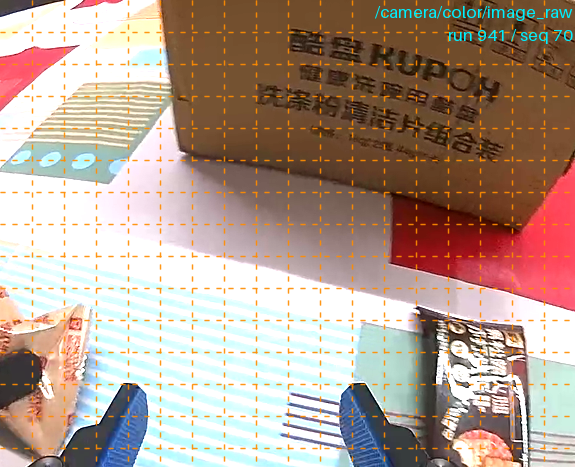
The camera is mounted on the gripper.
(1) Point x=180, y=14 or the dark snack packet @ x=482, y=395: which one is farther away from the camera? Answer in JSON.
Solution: {"answer": "point x=180, y=14"}
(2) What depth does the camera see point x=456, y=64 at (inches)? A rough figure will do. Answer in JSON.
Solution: {"answer_in": 6}
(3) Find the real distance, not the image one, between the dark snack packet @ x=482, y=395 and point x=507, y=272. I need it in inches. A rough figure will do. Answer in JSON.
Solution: {"answer_in": 4}
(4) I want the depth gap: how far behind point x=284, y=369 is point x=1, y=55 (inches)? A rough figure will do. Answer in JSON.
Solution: {"answer_in": 9}
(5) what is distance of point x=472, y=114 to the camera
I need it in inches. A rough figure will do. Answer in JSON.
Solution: {"answer_in": 7}
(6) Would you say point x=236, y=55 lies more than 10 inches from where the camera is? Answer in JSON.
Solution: {"answer": false}
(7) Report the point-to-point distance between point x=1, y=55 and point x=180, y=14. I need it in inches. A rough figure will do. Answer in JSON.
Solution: {"answer_in": 17}
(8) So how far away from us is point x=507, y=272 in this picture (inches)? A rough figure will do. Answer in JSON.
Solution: {"answer_in": 8}
